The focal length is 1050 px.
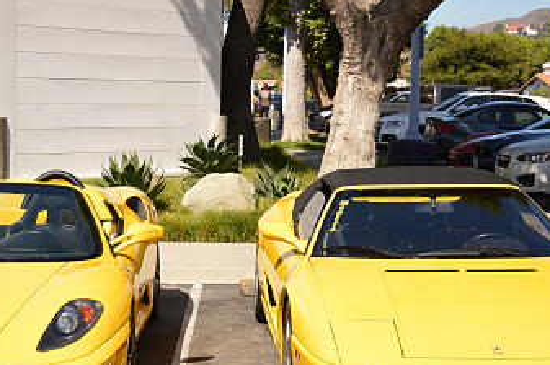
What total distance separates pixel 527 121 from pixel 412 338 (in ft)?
71.3

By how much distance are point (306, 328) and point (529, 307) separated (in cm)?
113

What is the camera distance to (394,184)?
6706 mm

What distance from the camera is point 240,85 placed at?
21215mm

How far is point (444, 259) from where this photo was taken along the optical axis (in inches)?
239

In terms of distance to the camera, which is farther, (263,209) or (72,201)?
(263,209)

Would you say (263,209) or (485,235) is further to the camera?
(263,209)

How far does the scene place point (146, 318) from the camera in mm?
7579

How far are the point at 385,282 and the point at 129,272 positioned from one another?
162 cm

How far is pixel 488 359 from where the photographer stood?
195 inches

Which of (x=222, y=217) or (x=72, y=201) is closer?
(x=72, y=201)

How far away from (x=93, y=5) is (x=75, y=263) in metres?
12.9

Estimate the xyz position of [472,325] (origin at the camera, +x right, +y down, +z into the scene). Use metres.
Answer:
(0.96, 0.70, 5.19)

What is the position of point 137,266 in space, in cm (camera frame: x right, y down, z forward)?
(-90, 55, 686)

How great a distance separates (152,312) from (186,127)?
11.4 m

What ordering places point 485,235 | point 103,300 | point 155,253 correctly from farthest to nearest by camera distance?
point 155,253
point 485,235
point 103,300

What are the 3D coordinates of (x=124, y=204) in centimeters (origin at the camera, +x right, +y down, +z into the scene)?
(-121, 18, 843)

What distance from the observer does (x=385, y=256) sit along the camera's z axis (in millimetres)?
6137

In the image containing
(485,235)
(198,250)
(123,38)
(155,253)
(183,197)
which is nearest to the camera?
(485,235)

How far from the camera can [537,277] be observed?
5793 mm

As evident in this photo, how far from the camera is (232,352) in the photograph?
7660 millimetres

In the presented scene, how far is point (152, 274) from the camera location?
801 centimetres

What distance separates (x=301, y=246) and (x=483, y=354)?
155cm
